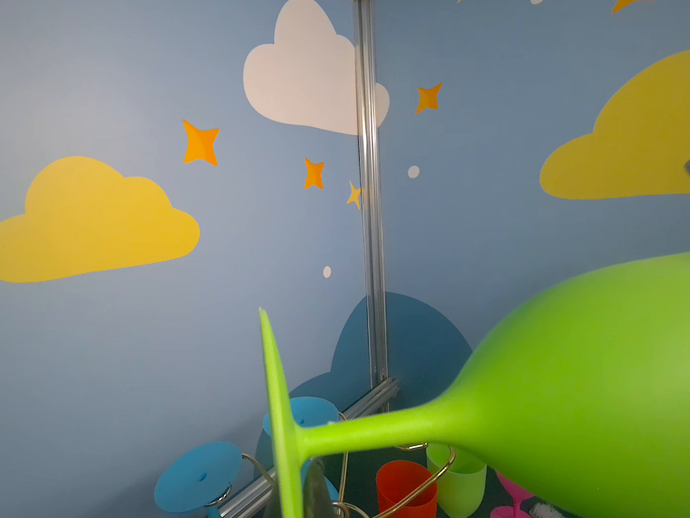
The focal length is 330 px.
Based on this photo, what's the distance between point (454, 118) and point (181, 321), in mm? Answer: 614 mm
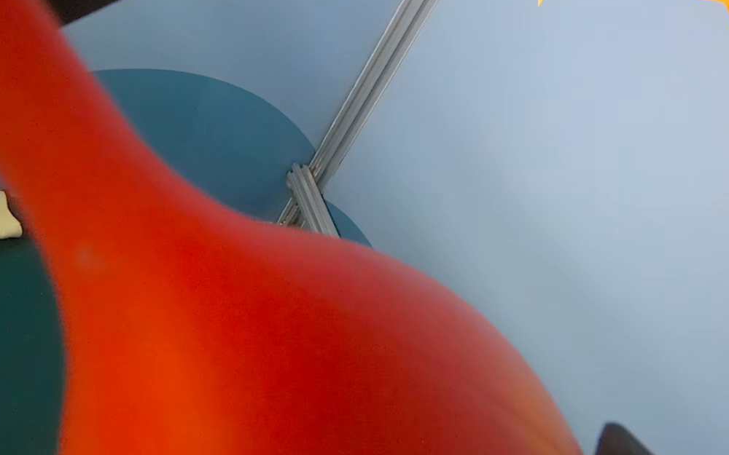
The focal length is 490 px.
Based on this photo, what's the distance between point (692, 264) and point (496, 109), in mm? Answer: 285 mm
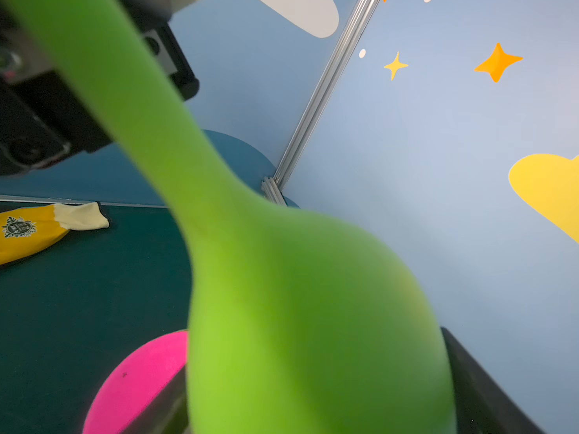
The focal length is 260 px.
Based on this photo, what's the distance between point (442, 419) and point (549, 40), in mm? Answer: 510 mm
